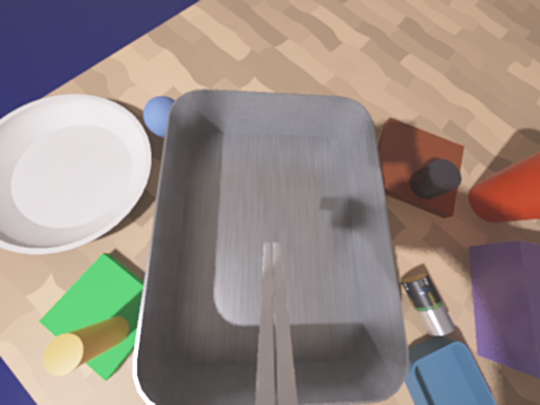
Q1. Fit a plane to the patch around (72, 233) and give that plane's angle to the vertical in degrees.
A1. 58°

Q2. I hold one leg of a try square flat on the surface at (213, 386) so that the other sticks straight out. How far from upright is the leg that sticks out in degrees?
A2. 90°

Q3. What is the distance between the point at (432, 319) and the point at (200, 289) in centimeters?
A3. 22.0cm

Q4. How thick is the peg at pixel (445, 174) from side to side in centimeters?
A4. 3.5cm

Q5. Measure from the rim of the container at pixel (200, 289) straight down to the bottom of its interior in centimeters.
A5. 6.7cm

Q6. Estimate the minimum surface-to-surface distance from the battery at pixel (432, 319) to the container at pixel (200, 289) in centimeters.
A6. 4.1cm

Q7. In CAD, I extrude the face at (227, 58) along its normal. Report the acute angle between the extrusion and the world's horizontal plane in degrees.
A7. 90°

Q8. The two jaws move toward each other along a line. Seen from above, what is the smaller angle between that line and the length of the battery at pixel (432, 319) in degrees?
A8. 71°

